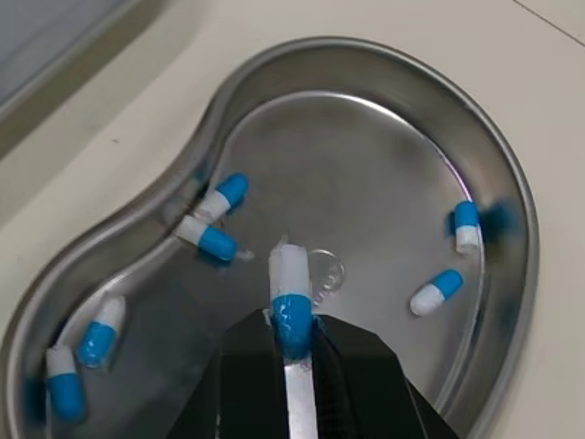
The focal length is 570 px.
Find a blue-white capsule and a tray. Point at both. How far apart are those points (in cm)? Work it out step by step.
Blue-white capsule: at (64, 383), depth ≈ 14.2 cm
Tray: at (358, 148), depth ≈ 19.6 cm
Gap in the image plane ≈ 11.2 cm
Depth gap = 19.6 − 14.2 = 5.4 cm
Distance = √(gap in the image plane² + depth gap²) = √(11.2² + 5.4²) = 12.4 cm
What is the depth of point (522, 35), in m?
0.245
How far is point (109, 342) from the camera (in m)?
0.151
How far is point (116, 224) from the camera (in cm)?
14.9
